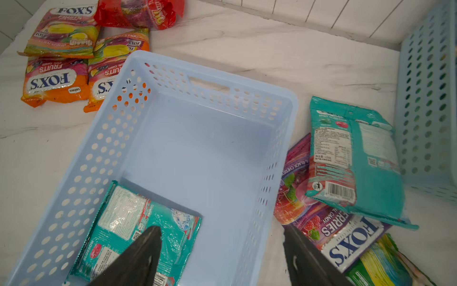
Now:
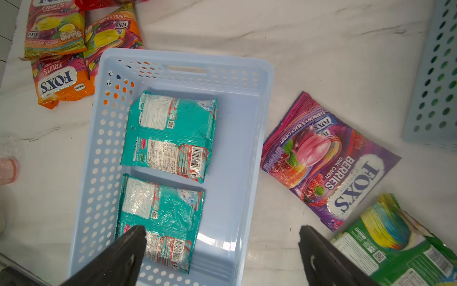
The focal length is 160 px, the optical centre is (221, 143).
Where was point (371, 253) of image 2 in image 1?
out of view
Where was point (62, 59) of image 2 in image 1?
[63, 62]
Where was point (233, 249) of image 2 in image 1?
out of view
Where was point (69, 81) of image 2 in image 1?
[65, 82]
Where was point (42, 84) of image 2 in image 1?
[33, 80]
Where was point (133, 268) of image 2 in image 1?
on the gripper
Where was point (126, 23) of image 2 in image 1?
[139, 42]
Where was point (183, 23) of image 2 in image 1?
[191, 53]
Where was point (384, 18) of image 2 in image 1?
[362, 76]
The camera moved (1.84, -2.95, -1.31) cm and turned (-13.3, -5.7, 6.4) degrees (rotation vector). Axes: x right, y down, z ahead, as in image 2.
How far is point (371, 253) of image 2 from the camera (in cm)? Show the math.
Match in image 1: out of view, so can't triangulate
Estimated depth ≈ 22.4 cm
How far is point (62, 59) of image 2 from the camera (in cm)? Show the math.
Match in image 1: (63, 62)
Lens distortion: small, but non-square pixels can throw off triangulation
Estimated depth ≈ 33.0 cm
